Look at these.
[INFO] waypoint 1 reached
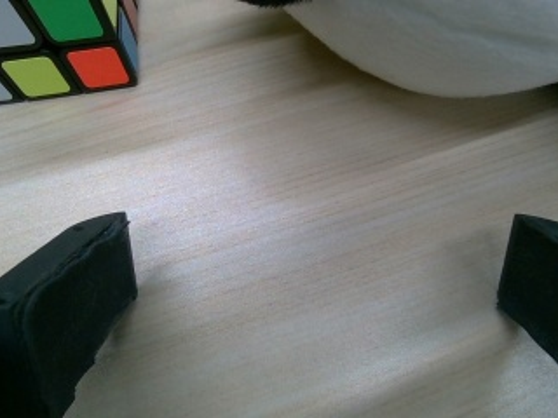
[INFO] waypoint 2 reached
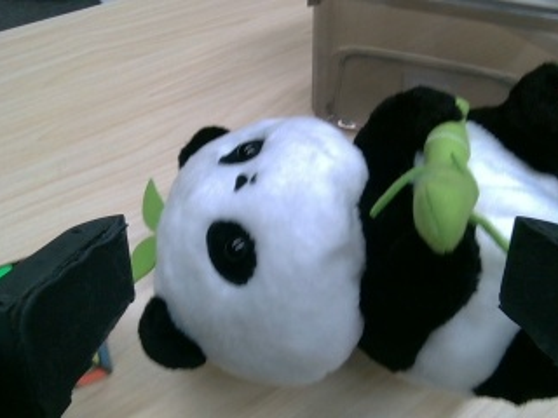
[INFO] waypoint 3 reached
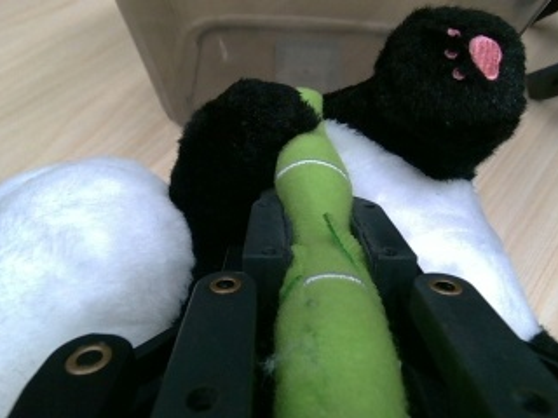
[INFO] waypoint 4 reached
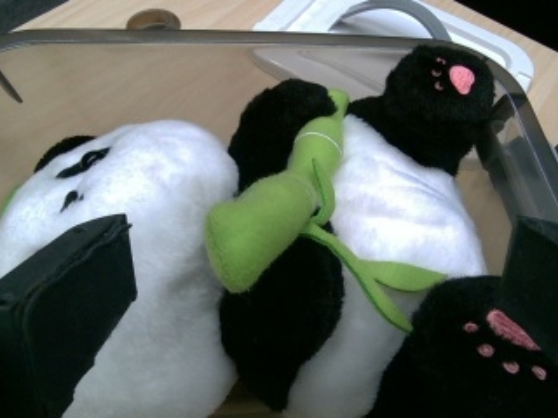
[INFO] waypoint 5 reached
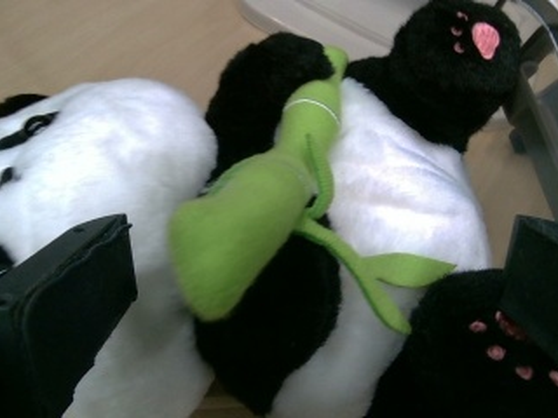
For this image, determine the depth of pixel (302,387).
111 mm

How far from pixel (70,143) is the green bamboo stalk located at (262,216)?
69 mm

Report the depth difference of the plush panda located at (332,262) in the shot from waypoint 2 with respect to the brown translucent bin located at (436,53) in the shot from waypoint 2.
-92 mm

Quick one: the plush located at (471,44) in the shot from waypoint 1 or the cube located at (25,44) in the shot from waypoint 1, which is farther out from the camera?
the cube

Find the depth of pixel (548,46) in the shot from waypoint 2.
209 mm

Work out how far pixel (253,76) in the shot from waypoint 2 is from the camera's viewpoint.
363 mm

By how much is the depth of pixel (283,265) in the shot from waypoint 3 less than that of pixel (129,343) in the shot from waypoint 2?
143 mm

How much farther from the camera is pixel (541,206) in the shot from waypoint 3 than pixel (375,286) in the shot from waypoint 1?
140 mm

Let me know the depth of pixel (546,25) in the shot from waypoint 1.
65 mm

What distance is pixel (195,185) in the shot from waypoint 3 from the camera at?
132 mm

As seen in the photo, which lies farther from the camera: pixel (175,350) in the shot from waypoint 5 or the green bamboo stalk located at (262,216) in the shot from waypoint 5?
pixel (175,350) in the shot from waypoint 5

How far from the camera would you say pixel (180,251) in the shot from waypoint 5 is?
71 mm

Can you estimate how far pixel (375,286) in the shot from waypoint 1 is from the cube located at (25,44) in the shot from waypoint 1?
117 mm

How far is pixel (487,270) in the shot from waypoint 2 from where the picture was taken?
140 mm

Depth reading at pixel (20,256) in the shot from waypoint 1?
102 mm

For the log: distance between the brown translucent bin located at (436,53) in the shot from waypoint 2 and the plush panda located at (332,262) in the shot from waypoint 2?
171 mm

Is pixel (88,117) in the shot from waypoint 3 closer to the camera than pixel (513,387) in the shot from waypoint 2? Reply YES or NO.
NO

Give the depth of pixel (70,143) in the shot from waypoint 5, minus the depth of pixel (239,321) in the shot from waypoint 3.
48 mm

